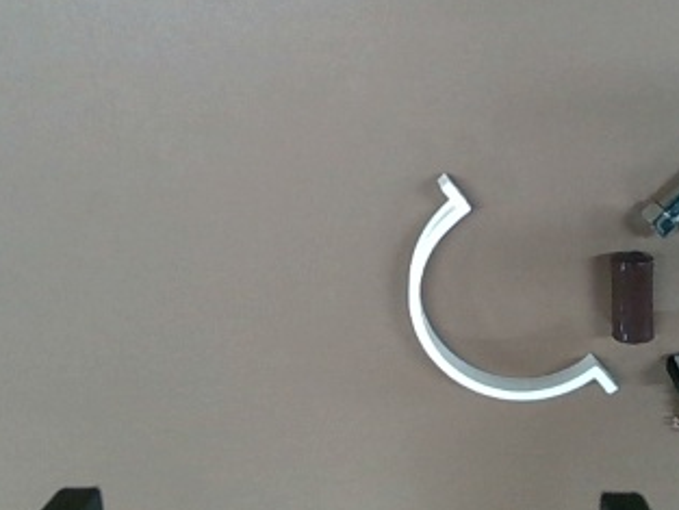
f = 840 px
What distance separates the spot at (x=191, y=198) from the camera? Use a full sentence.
The estimated depth of the spot at (x=191, y=198) from the camera is 0.609 meters.
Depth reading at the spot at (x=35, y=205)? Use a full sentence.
The z-distance from the camera to the spot at (x=35, y=205) is 0.621 meters.
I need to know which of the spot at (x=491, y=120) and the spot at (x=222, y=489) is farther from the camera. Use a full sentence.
Of the spot at (x=491, y=120) and the spot at (x=222, y=489), the camera is farther from the spot at (x=222, y=489).
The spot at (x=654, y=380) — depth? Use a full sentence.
Relative to the camera, the spot at (x=654, y=380) sits at a depth of 0.616 meters.
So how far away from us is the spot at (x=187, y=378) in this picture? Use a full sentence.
The spot at (x=187, y=378) lies at roughly 0.649 meters from the camera.
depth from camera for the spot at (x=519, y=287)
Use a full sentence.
Seen from the camera, the spot at (x=519, y=287) lies at a depth of 0.605 meters.
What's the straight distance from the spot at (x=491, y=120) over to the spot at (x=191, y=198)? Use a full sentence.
As the crow flies, the spot at (x=491, y=120) to the spot at (x=191, y=198) is 0.219 meters.
